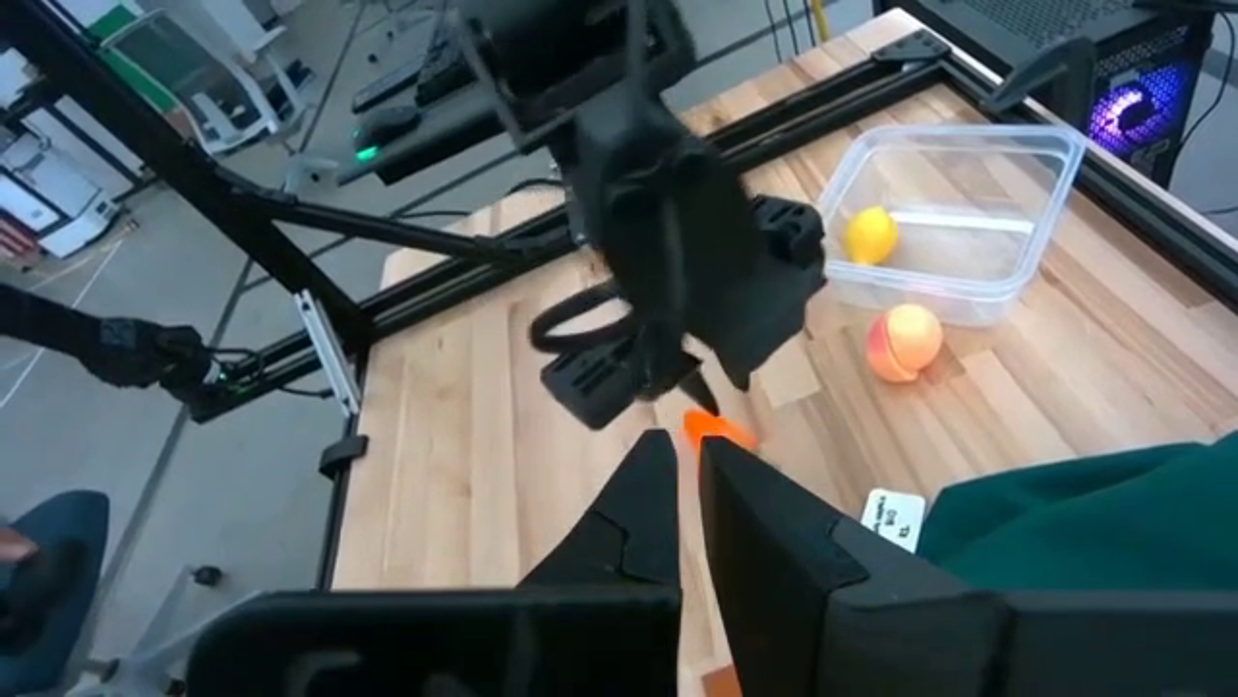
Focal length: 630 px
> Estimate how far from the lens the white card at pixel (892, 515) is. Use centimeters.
Close to 40.9 centimeters.
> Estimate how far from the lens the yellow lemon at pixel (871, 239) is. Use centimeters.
Close to 51.7 centimeters.
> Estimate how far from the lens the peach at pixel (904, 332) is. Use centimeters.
Close to 44.5 centimeters.
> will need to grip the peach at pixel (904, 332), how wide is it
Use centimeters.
Maybe 5.7 centimeters.
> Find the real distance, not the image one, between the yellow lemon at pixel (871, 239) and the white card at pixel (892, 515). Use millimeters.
230 millimeters or so.
